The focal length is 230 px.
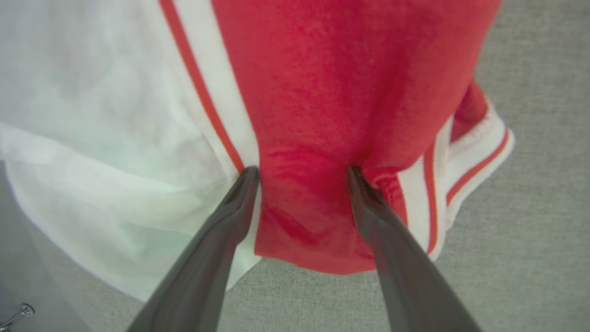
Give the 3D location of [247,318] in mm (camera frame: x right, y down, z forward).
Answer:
(-24, 84, 115)

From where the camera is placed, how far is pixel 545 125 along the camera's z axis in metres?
0.070

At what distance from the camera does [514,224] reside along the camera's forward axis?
8.3 centimetres

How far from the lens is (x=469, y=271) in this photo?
9.1cm

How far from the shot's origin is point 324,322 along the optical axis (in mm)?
109

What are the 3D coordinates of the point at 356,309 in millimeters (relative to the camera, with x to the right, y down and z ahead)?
(30, 72, 105)

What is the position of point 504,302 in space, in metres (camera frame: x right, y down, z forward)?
(0.093, 0.064, 0.094)

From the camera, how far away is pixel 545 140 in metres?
0.071

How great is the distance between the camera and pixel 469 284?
93mm

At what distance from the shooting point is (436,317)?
0.160ft

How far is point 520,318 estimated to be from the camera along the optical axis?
97 millimetres

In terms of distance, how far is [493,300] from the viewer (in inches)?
3.70
